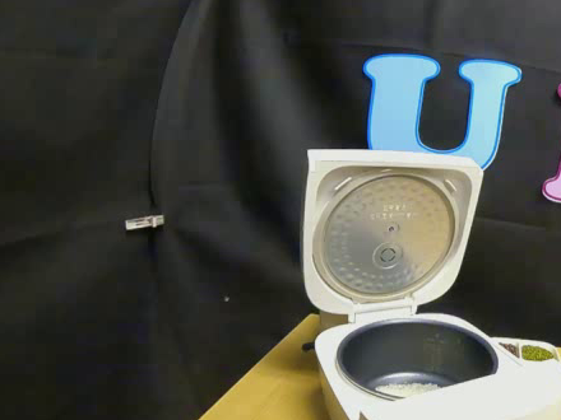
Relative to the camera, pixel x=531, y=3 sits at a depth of 0.675 m.
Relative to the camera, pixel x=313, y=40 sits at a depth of 0.897 m.
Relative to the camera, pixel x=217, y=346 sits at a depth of 1.089 m.
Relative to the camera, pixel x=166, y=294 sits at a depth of 1.039 m.
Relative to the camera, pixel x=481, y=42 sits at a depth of 0.737 m.
